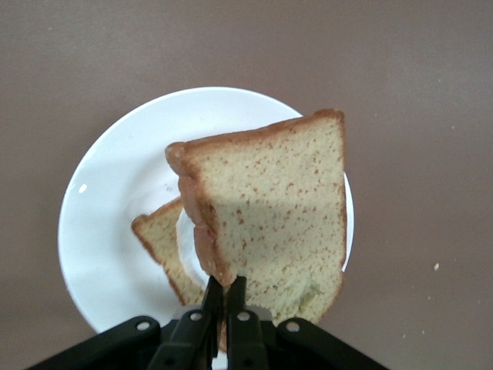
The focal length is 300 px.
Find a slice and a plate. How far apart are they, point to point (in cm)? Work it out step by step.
Slice: pixel (263, 189), depth ≈ 15.5 cm
Plate: pixel (122, 180), depth ≈ 21.5 cm
Offset across the image ≈ 9.9 cm
Depth offset = 21.5 − 15.5 = 6.0 cm
Total distance = √(offset across the image² + depth offset²) = √(9.9² + 6.0²) = 11.6 cm
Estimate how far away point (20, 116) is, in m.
0.21
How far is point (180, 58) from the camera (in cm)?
23.2
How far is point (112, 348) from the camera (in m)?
0.10
